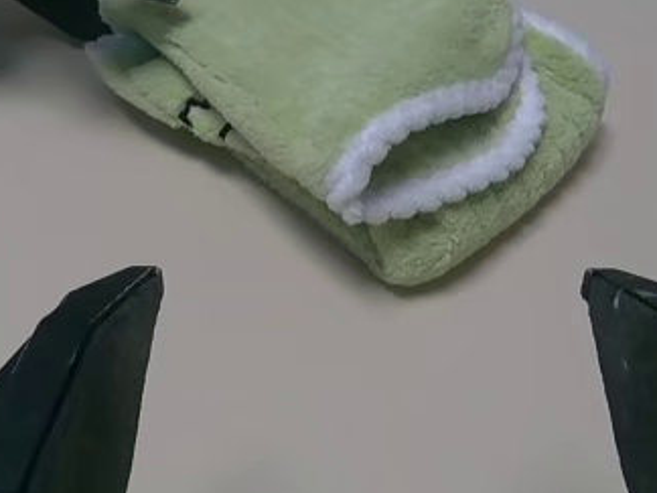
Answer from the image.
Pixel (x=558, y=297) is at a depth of two hundred fifty millimetres.
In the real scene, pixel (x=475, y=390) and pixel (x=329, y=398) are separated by forty-one millimetres, point to point.
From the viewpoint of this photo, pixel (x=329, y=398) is two hundred eleven millimetres away.
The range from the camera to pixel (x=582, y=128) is two hundred seventy-six millimetres.
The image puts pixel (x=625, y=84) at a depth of three hundred forty-one millimetres.
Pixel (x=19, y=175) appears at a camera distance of two hundred forty-six millimetres.
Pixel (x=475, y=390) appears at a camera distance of two hundred twenty-one millimetres.
